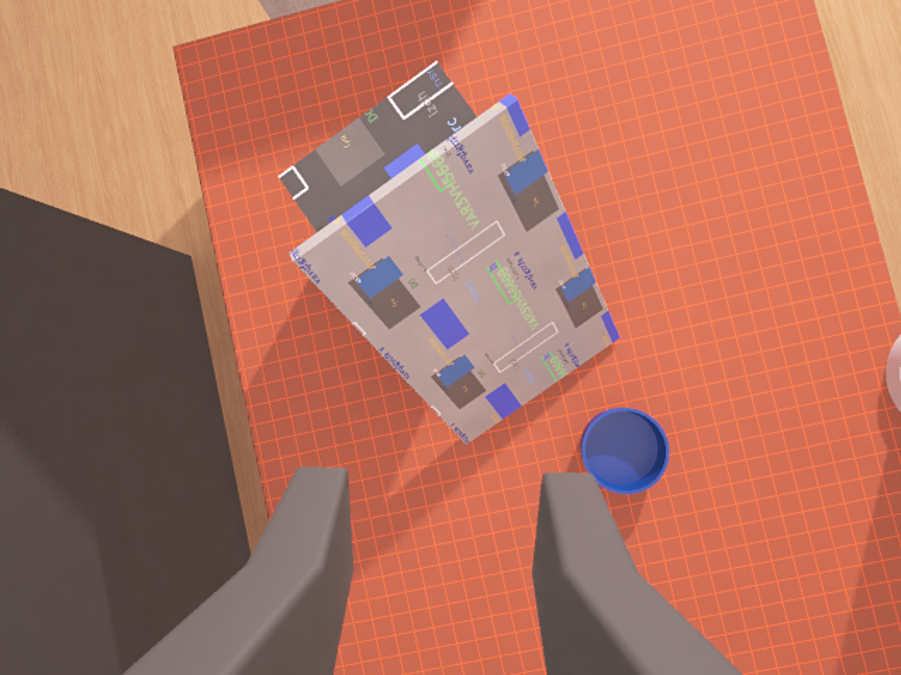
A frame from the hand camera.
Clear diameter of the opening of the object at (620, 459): 0.057 m
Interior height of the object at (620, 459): 0.019 m
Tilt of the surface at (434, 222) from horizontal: 50°
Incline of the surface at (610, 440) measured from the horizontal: 0°
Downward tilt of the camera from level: 84°
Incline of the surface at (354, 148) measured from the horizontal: 0°
